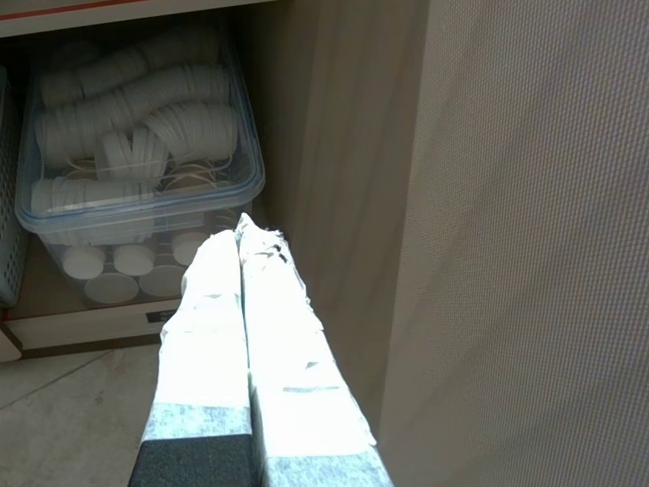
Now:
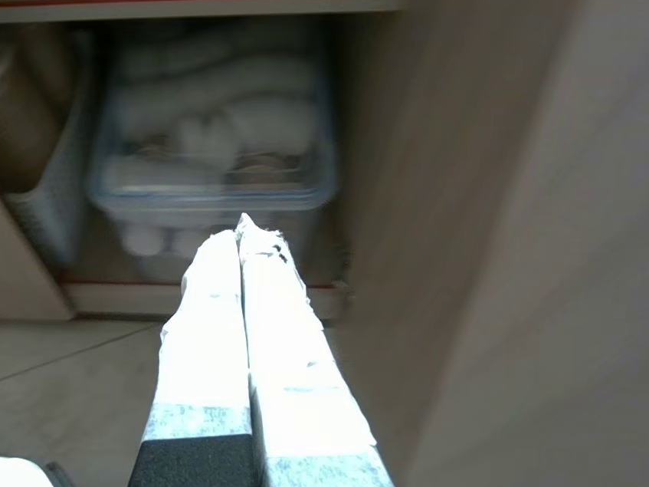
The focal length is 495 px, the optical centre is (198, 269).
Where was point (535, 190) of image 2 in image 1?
[431, 119]
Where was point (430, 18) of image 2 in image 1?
out of view
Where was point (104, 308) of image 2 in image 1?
[53, 341]
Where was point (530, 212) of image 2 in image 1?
[431, 143]
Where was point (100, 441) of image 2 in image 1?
[65, 481]
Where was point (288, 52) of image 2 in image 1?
[201, 63]
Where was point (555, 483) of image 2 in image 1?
[503, 407]
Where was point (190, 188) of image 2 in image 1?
[120, 200]
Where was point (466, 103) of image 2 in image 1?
[359, 58]
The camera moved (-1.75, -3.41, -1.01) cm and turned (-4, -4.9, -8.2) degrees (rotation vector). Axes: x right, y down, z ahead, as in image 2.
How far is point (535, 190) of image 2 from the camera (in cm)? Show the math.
Same point in image 1: (431, 119)
Lens distortion: small
With the camera's turn undone = (431, 119) rotated by (4, 4.9, 8.2) degrees = (514, 113)
Parallax in y = 113 - 190 = -77 px
Pixels from centre = 113 - 269 = -156 px
Depth = (focal length × move down - pixels from centre × move ahead) / parallax = (495 × (-3.41) - (-156) × (-1.01)) / (-77) = (-1687.95 - 157.56) / (-77) = -1845.51 / (-77) = 24.0 cm
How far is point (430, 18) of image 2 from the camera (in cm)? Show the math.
Same point in image 1: out of view, so can't triangulate
Depth ≈ 34.1 cm
